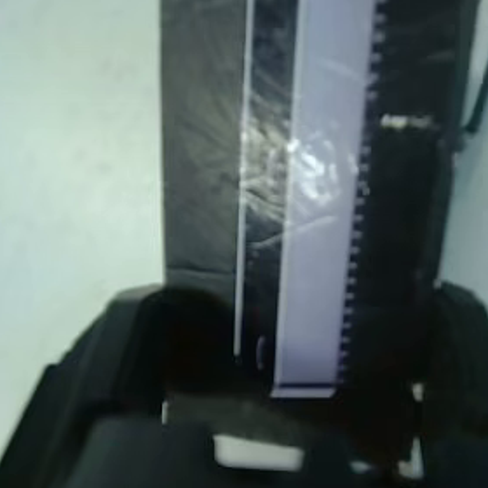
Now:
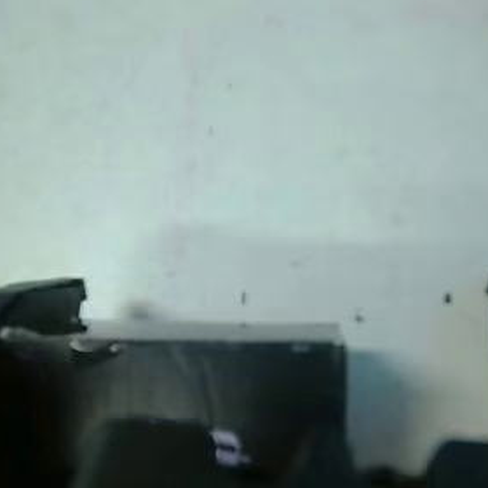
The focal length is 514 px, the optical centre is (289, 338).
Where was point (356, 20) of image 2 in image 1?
out of view
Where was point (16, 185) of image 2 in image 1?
out of view
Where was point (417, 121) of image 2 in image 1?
out of view
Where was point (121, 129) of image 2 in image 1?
out of view
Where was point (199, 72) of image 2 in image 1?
out of view
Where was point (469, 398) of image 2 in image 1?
out of view
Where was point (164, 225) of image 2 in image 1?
out of view
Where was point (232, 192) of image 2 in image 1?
out of view
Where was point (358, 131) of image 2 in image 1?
out of view
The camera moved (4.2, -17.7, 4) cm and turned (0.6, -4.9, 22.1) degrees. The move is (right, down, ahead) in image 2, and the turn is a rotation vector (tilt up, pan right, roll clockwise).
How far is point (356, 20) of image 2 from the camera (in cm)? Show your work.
Match in image 1: out of view, so can't triangulate
Estimated depth ≈ 13.6 cm
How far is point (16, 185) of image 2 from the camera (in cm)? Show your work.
Match in image 1: out of view, so can't triangulate
Estimated depth ≈ 14.6 cm
